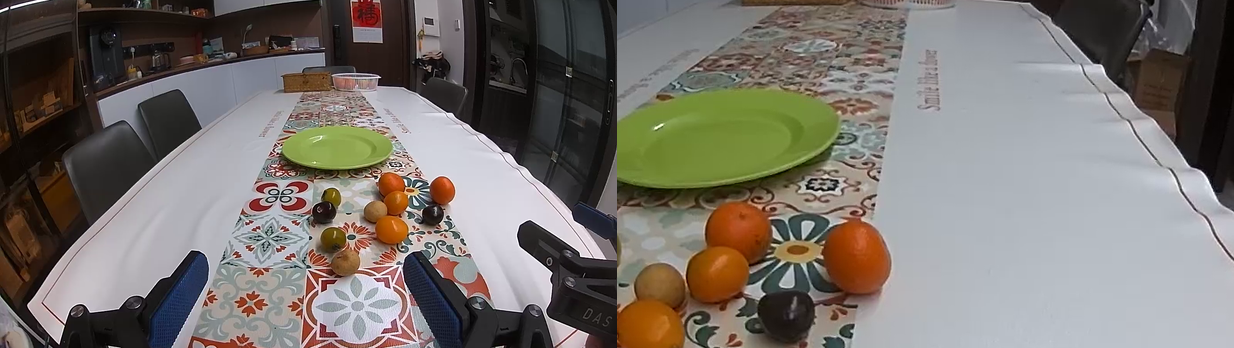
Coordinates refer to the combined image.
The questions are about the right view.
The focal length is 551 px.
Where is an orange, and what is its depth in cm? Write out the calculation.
Pixel: (857, 255)
Opposite edges: (842, 223), (870, 295)
Apparent span = sqrt((870 - 842)^2 + (295 - 223)^2) = 77 px
Actual span: about 4.1 cm
Depth = focal length * actual span / apparent span = 551 * 4.1 / 77 = 29.3 cm
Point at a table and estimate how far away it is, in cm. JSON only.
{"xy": [1020, 220], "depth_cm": 37.0}
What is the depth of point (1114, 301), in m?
0.291
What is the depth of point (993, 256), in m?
0.333
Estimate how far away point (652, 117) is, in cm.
51.4
